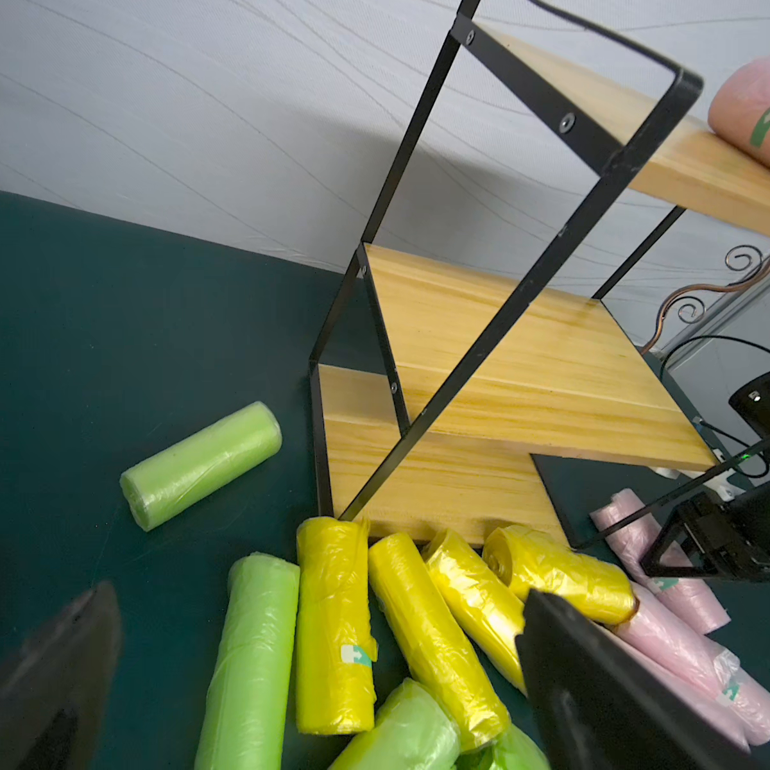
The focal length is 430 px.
Q1. Is this statement false or true: the light green roll at (209, 458) is not to the right of the outermost yellow roll at (436, 648)?
A. true B. false
A1. A

Q2. If the light green roll at (209, 458) is towed to the left on screen, is it being pulled toward the outermost yellow roll at (436, 648)?
A. no B. yes
A2. A

